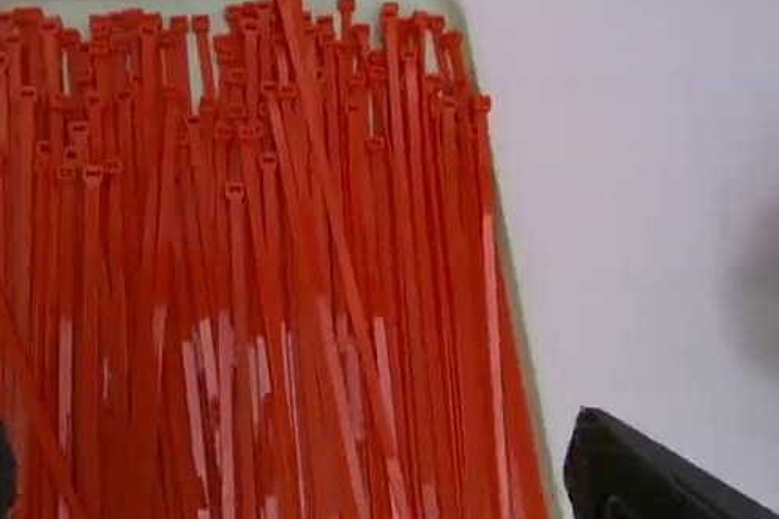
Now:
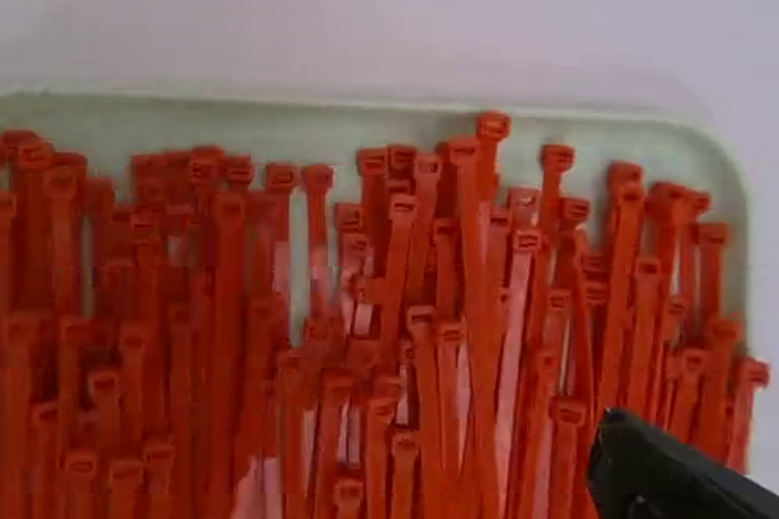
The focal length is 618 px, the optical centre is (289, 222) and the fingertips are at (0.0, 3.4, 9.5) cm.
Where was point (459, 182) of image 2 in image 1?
[281, 10]
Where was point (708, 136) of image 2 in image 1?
out of view
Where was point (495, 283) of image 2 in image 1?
[312, 66]
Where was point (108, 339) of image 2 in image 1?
[80, 104]
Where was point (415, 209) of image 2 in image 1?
[258, 27]
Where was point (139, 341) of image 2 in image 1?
[98, 102]
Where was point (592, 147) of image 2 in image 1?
out of view
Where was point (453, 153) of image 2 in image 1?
out of view
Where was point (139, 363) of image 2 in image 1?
[99, 115]
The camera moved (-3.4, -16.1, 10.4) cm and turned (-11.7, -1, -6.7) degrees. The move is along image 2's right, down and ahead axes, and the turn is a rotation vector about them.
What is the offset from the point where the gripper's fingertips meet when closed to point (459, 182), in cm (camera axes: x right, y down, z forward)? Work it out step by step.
Same point in image 1: (281, 10)
Lens distortion: small
With the camera's turn undone = (281, 10) rotated by (11.7, 1, 6.7) degrees = (327, -143)
Shift in y = -143 - 182 = -325 px
Pixels from centre = -143 - 222 = -365 px
Depth = (focal length * move down - pixels from centre * move ahead) / shift = (618 * (-16.1) - (-365) * 10.4) / (-325) = (-9949.8 - (-3796)) / (-325) = -6153.8 / (-325) = 18.9 cm
Right of the camera = (x - centre x) * depth / focal length = (459 - 289) * 18.9 / 618 = 5.2 cm
Down from the camera = (y - centre y) * depth / focal length = (182 - 222) * 18.9 / 618 = -1.2 cm
From the fingertips = (right, down, depth) - fingertips = (5.2, -1.2, 18.9) - (0.0, 3.4, 9.5) = (5.2, -4.6, 9.4) cm
Between the fingers? no
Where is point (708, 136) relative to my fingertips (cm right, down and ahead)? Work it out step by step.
Same point in image 1: out of view, so can't triangulate
Depth ≈ 20.5 cm
Right of the camera ≈ 14.1 cm
Down from the camera ≈ -2.9 cm
From the fingertips = (right, down, depth) - fingertips = (14.1, -2.9, 20.5) - (0.0, 3.4, 9.5) = (14.1, -6.3, 11.0) cm
Between the fingers? no
